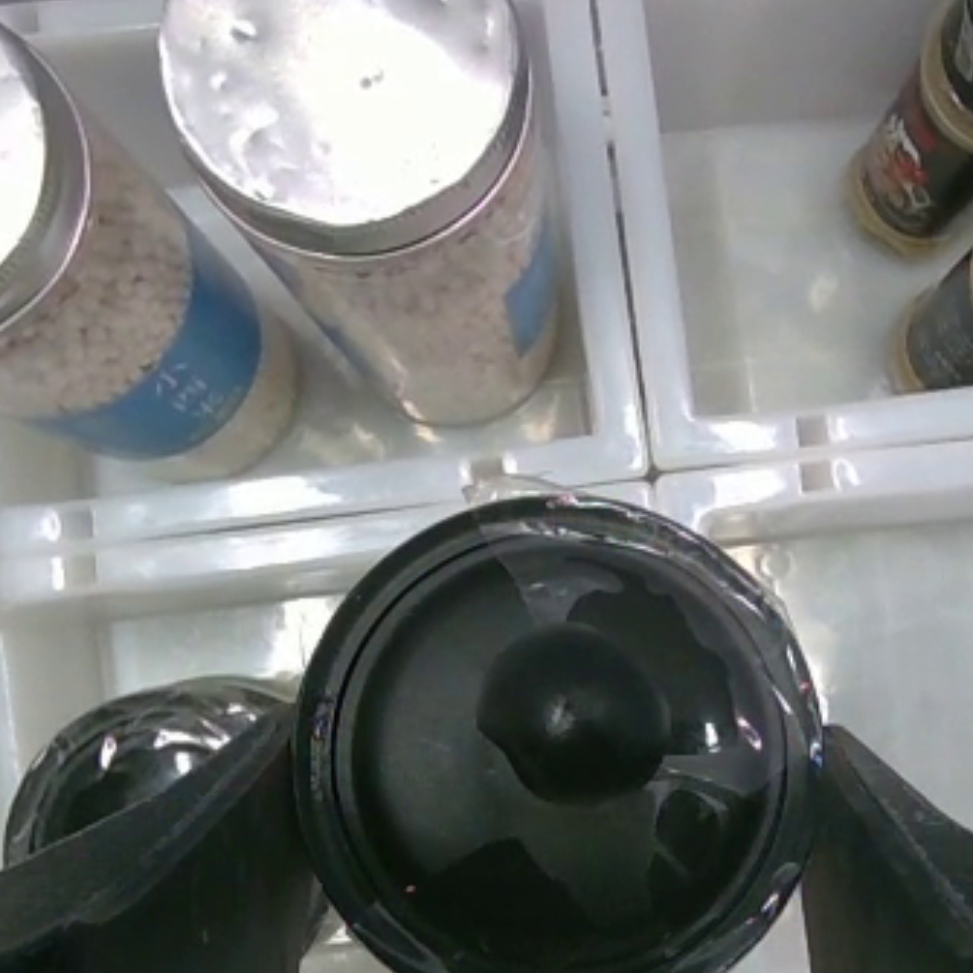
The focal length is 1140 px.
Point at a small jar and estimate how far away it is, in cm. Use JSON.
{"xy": [344, 59], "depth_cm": 17.2}
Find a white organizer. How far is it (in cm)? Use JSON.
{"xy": [762, 45], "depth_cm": 27.8}
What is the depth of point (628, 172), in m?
0.25
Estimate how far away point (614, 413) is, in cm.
24.6
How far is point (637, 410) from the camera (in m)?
0.25
